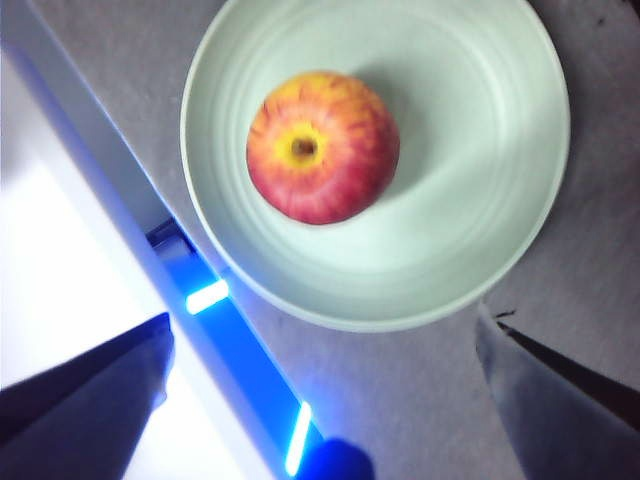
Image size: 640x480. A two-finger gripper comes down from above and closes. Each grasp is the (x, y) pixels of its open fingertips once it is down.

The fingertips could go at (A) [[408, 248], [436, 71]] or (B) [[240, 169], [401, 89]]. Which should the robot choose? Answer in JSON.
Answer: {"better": "B", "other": "misses"}

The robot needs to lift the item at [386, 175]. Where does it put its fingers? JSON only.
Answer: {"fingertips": [[324, 239], [329, 55]]}

